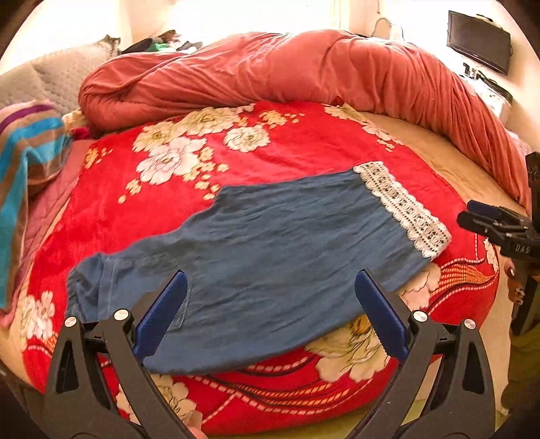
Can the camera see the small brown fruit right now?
nope
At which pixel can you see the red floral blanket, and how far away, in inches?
(270, 152), 16.2 in
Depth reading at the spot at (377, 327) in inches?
3.0 in
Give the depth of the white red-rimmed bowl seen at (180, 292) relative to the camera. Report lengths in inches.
no white red-rimmed bowl in view
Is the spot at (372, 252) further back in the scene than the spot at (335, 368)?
yep
